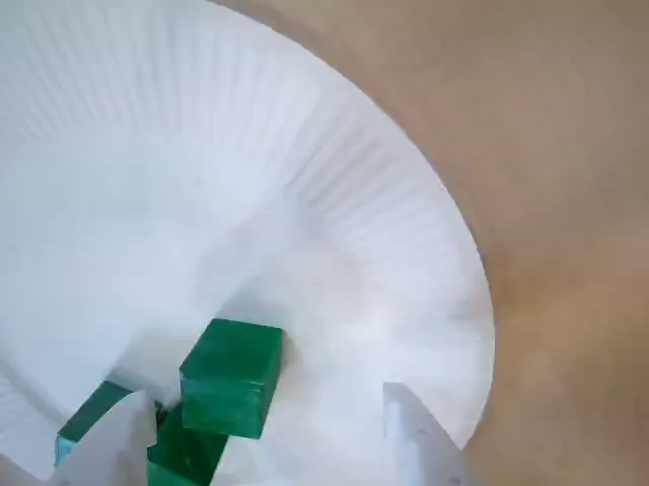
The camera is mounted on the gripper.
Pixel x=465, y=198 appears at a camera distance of 10 centimeters.
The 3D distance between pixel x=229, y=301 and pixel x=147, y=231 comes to 3 centimeters.
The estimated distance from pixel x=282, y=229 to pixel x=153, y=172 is 4 centimeters.
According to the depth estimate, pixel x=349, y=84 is 8 centimeters from the camera.
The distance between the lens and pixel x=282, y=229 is 10 centimeters.
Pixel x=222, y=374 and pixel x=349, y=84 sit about 8 centimeters from each other.
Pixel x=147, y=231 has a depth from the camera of 11 centimeters.
